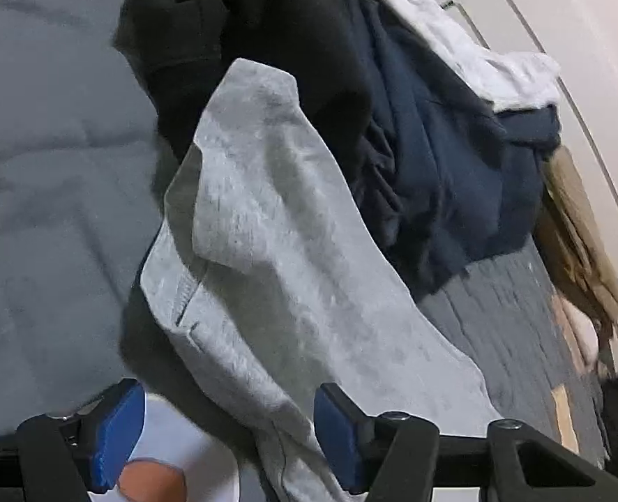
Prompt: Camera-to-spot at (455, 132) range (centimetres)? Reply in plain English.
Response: Its depth is about 37.7 cm.

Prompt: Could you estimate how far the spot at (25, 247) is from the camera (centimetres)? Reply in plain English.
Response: About 13.8 cm.

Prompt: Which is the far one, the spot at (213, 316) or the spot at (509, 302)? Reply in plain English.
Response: The spot at (509, 302) is deeper.

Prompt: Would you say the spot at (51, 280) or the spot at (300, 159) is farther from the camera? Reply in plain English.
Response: Farther: the spot at (300, 159)

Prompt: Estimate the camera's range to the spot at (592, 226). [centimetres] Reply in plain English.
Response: Maybe 132.4 cm.

